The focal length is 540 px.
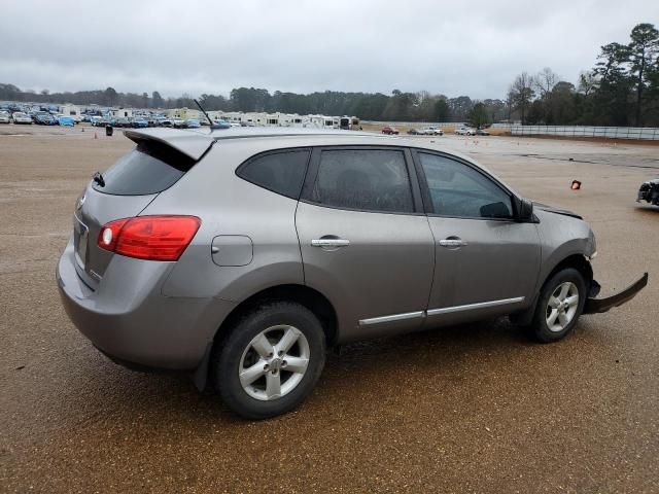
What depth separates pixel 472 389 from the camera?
12.2ft

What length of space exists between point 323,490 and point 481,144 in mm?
56911

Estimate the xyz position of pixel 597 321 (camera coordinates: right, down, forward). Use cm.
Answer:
(257, 72, 515)

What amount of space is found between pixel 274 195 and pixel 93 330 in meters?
1.24

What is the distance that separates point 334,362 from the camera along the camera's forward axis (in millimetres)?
4055

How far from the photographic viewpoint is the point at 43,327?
437 cm

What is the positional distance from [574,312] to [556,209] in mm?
904

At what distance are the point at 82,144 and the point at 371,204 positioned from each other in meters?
33.5

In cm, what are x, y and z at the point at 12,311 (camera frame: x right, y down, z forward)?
(-277, 56, 470)

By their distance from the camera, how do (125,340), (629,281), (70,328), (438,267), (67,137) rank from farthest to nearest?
(67,137), (629,281), (70,328), (438,267), (125,340)

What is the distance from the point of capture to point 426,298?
12.1 ft

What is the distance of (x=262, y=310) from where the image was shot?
3.03m

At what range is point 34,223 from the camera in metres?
8.52

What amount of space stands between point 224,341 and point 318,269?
67 centimetres

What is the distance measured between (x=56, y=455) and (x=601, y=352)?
4004mm

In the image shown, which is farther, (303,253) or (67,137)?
(67,137)

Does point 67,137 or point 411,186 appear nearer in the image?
point 411,186

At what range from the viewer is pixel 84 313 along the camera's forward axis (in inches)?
116

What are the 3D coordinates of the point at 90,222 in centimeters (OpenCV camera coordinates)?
(-140, -14, 315)

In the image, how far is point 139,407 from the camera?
329cm

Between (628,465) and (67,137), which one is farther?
(67,137)

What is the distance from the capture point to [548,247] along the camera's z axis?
4246mm

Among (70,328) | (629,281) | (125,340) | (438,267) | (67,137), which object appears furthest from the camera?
(67,137)
